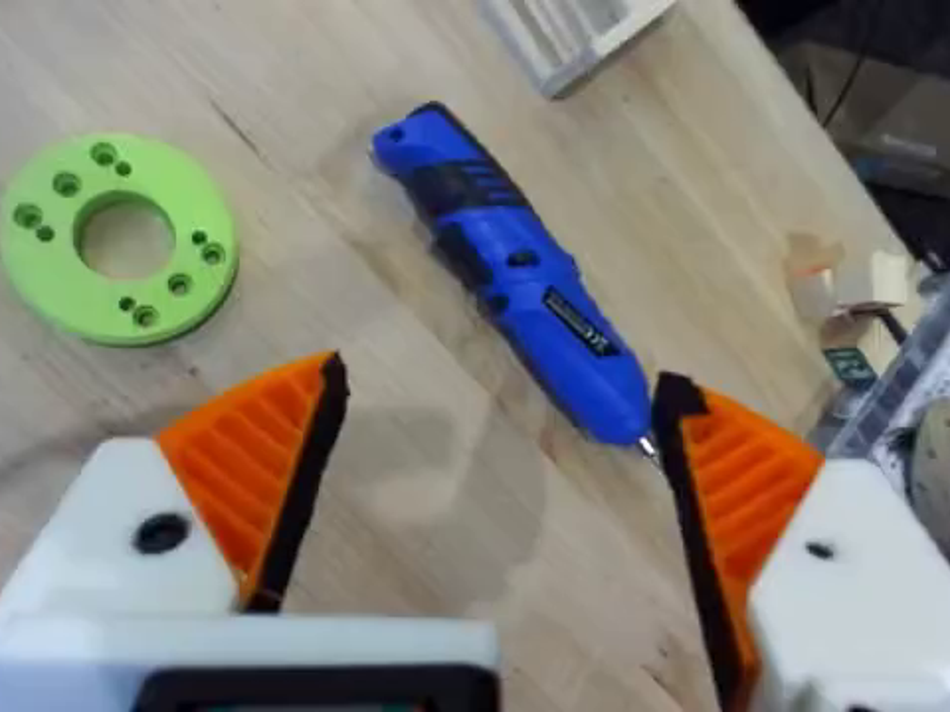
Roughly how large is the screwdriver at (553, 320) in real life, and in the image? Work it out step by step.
True size ≈ 20.1 cm
Edges: (398, 119), (646, 440)
Apparent size = √((646 − 398)² + (440 − 119)²) = 406 px
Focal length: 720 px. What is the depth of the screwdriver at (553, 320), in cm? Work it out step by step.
Distance = focal length × true size / apparent size = 720 × 20.1 / 406 = 35.6 cm
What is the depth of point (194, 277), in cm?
30.6
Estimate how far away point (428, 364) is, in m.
0.369
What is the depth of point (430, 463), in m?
0.365
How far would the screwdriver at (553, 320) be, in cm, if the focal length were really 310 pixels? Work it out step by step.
Distance = focal length × true size / apparent size = 310 × 20.1 / 406 = 15.3 cm
